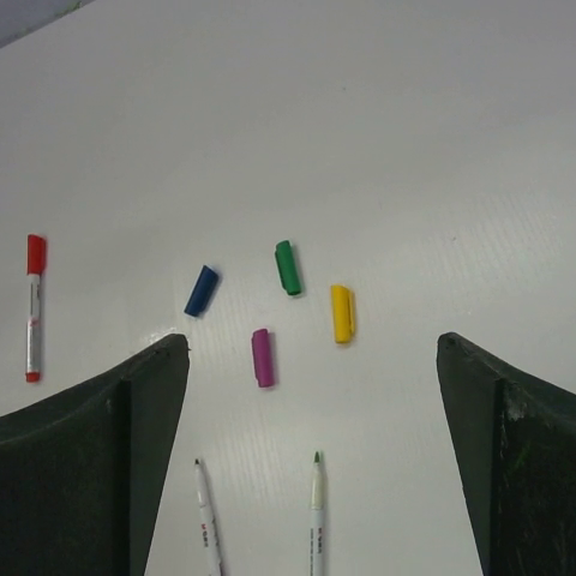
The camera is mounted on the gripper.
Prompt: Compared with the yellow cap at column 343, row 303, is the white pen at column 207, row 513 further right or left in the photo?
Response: Left.

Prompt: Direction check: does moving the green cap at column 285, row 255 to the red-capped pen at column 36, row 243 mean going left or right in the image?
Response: Left.

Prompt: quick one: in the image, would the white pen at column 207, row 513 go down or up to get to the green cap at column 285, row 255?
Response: Up.

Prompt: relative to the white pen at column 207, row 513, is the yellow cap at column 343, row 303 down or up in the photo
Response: Up.

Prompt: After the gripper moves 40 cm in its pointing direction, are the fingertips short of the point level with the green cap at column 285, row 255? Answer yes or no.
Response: No.

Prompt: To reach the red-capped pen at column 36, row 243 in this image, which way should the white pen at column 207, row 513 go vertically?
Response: Up.

